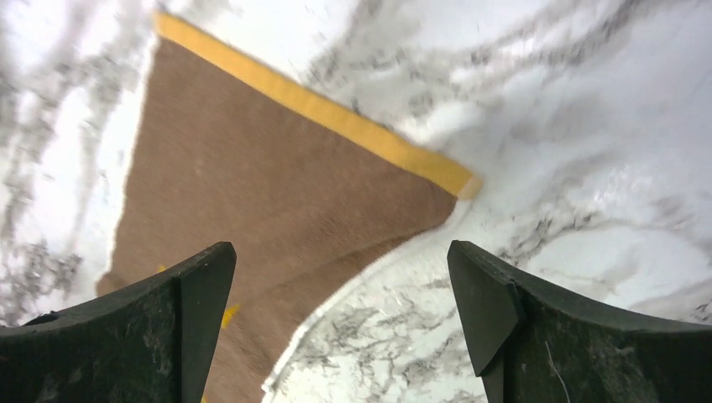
Point <281, 384> is at a depth of 30 centimeters.
The straight-line distance between point <281, 384> and point <283, 330> is 5 centimeters.
Point <291, 23> sits 22 centimeters from the camera.
When point <636, 222> and point <196, 357> are compared by camera distance, the farther is point <636, 222>.
Point <606, 132> and point <283, 330> differ in depth, and the closer of them is point <606, 132>.
Point <606, 132> lies at a distance from point <196, 357> of about 20 centimeters.
